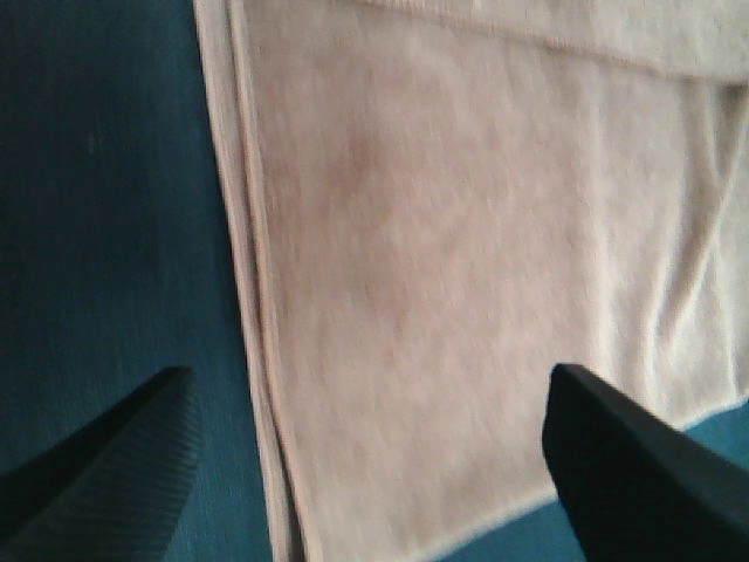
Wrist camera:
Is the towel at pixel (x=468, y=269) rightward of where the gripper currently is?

Yes.

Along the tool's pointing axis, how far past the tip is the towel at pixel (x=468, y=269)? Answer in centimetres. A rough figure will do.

About 10 cm.

